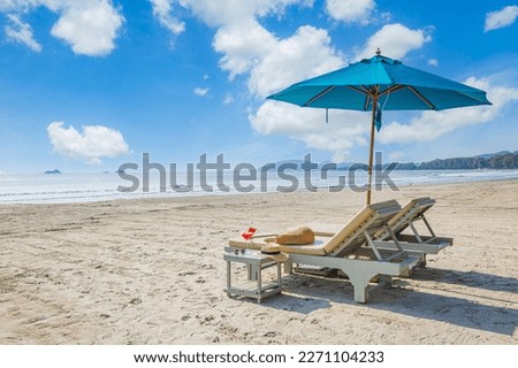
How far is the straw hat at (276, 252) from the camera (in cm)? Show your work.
Endpoints: (262, 245), (288, 258)
True size ≈ 35.1 cm
Size in the image = √((288 − 262)² + (258 − 245)²) = 29 px
Focal length ≈ 420 px
Depth = focal length × true size / size in the image = 420 × 35.1 / 29 = 508.3 cm
